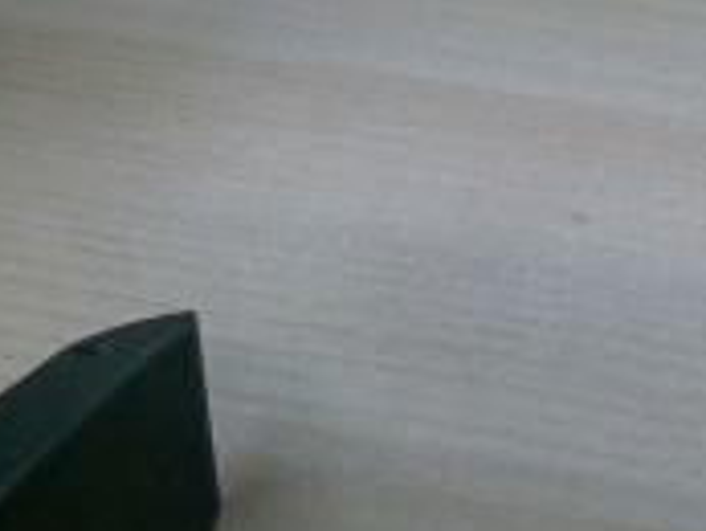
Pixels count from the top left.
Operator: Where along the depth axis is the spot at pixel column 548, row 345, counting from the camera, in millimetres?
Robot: about 151 mm
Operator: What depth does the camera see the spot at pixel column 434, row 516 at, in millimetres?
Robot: about 139 mm
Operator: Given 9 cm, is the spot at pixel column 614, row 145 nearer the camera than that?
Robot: no
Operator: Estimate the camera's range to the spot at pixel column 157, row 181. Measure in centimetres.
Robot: about 18.3 cm
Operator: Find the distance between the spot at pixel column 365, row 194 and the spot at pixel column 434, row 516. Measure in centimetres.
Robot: about 6.4 cm
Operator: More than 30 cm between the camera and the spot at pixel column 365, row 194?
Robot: no
